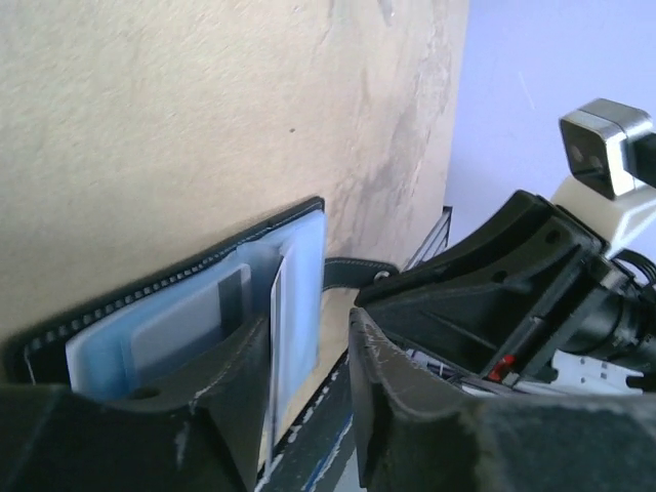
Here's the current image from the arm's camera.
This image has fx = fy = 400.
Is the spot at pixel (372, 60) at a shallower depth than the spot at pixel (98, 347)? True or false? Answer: false
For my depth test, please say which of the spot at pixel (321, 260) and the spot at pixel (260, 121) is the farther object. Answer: Probably the spot at pixel (321, 260).
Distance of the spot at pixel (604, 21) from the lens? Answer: The spot at pixel (604, 21) sits about 514 millimetres away.
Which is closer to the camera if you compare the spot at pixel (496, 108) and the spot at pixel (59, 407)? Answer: Going with the spot at pixel (59, 407).
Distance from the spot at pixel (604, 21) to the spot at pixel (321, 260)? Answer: About 558 millimetres.
